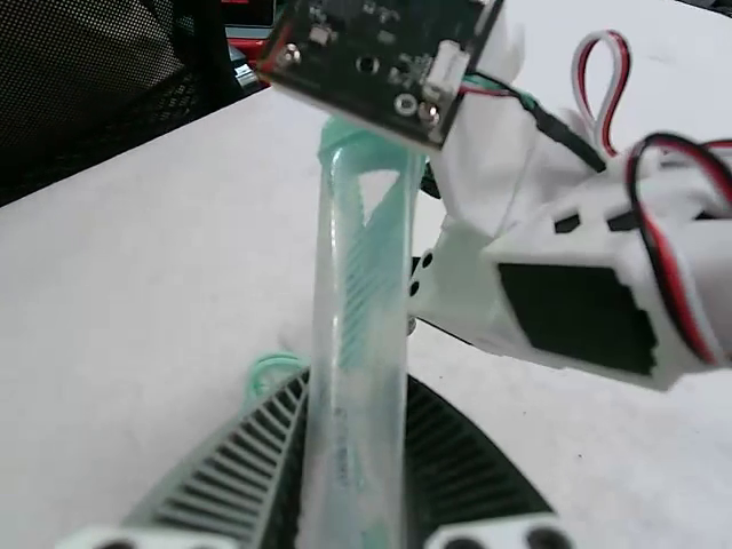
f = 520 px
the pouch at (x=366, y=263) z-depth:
119 millimeters.
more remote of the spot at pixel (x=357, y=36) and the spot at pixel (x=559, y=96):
The spot at pixel (x=559, y=96).
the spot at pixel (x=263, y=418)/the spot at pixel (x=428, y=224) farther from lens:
The spot at pixel (x=428, y=224).
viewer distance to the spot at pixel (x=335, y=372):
114 millimeters.
